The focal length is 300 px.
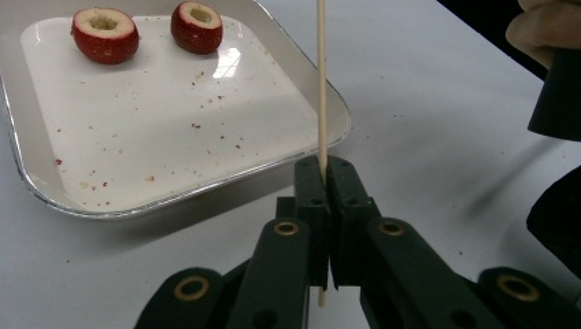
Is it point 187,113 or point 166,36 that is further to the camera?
point 166,36

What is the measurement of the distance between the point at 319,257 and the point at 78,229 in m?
0.093

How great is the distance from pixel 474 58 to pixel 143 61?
1.113 feet

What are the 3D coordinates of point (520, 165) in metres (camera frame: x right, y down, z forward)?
(0.179, 0.000, 0.231)

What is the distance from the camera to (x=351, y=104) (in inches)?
8.27

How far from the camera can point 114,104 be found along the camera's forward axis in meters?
0.144

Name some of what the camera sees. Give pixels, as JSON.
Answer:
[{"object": "thin wooden skewer", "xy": [319, 76]}]

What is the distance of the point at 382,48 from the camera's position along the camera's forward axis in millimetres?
277

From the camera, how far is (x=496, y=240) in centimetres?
17.5

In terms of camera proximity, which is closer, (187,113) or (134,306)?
(134,306)

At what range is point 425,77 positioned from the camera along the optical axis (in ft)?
0.884

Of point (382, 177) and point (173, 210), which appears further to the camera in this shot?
point (382, 177)

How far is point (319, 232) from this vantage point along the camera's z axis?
0.076m

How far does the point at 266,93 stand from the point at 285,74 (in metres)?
0.027

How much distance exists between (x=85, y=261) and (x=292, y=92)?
0.141m

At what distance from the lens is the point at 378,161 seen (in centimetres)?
18.4

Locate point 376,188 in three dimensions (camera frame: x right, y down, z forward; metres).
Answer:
(0.049, 0.014, 0.170)

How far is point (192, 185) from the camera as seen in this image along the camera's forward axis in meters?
0.132
